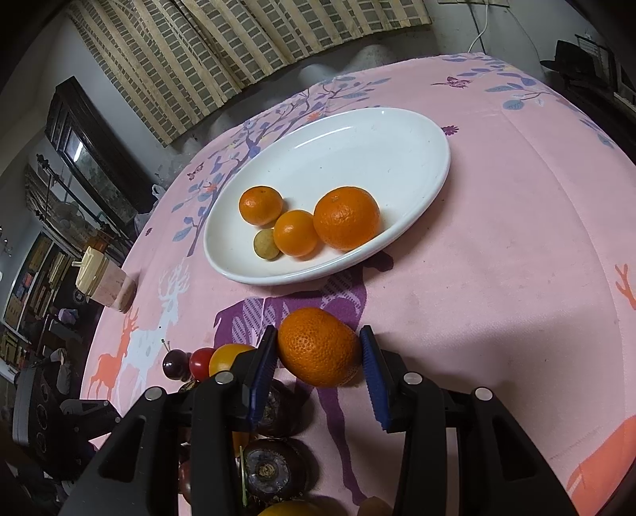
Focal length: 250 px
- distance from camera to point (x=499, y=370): 9 cm
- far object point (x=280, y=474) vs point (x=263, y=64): Point (x=263, y=64)
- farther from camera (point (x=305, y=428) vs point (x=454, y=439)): Point (x=305, y=428)
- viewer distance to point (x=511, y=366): 9 cm
